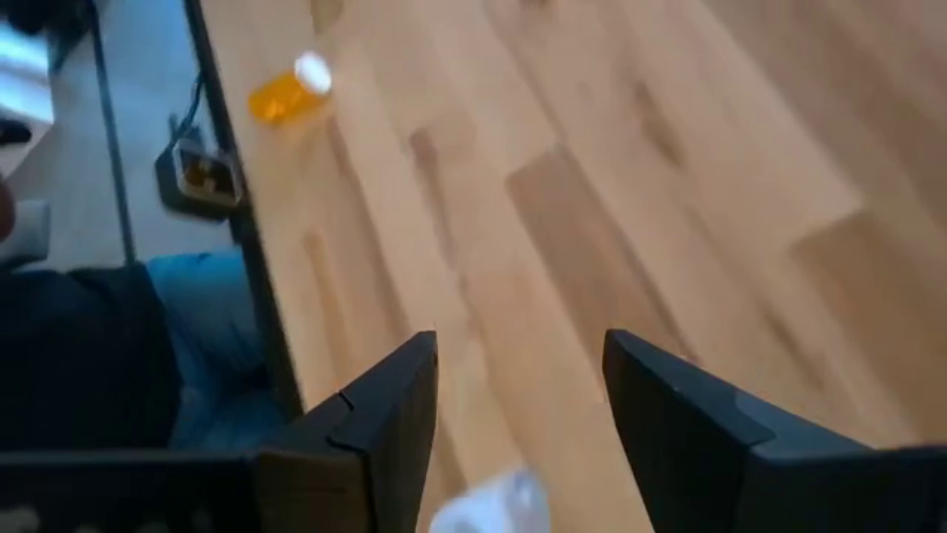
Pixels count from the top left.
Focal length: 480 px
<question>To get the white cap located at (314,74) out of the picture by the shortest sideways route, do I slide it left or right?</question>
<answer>left</answer>
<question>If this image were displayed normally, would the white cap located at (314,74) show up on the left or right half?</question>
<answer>left</answer>
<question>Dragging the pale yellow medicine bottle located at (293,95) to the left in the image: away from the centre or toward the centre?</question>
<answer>away from the centre</answer>
